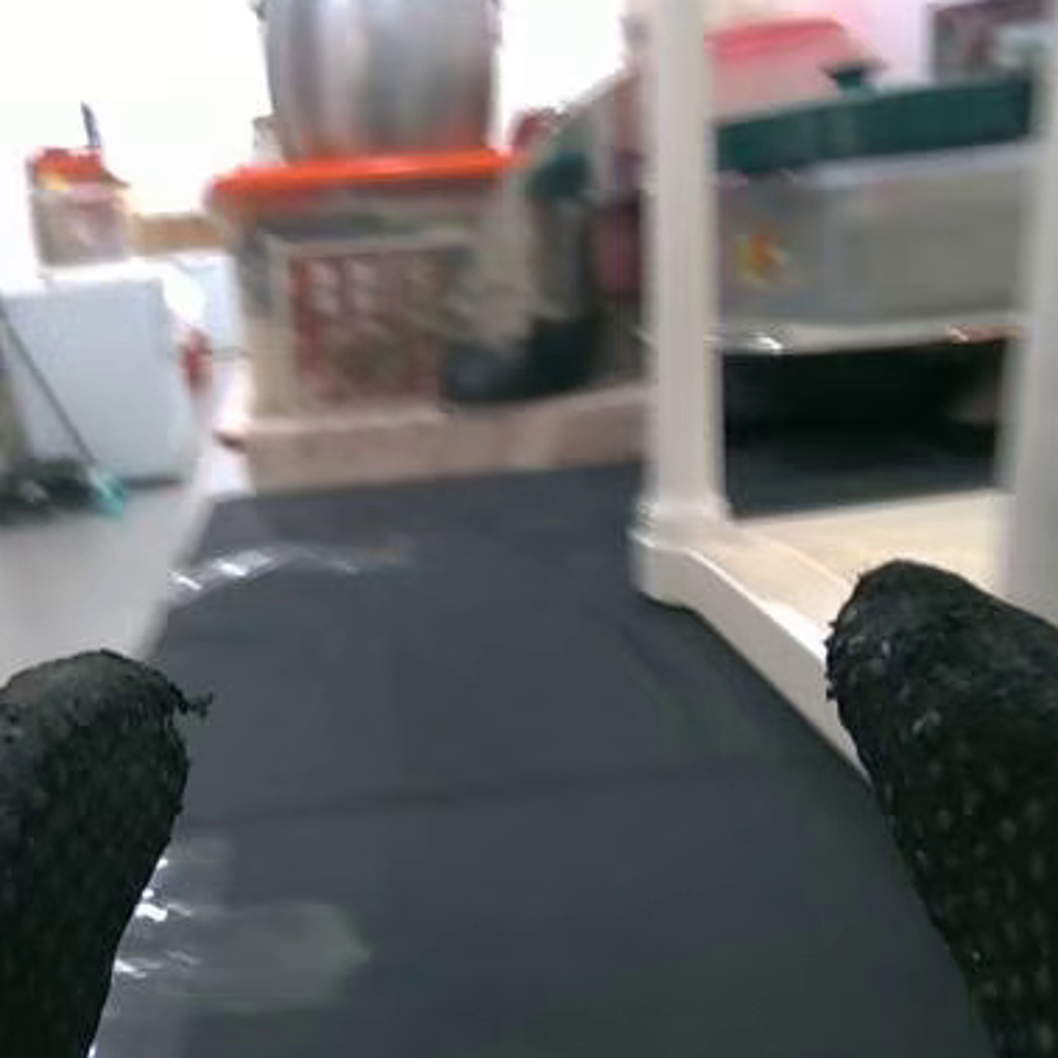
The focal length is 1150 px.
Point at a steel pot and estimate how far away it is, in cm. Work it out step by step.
Position in the image: (383, 26)
Edge pixels: (265, 48), (497, 34)
Span in the image = √((497 − 265)² + (48 − 34)²) = 232 px
Real span ≈ 25.3 cm
Distance from the camera = focal length × real span ÷ span in the image = 1150 × 25.3 ÷ 232 = 125.4 cm
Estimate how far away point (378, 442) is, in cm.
128.1
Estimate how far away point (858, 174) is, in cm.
90.5
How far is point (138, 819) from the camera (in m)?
0.091
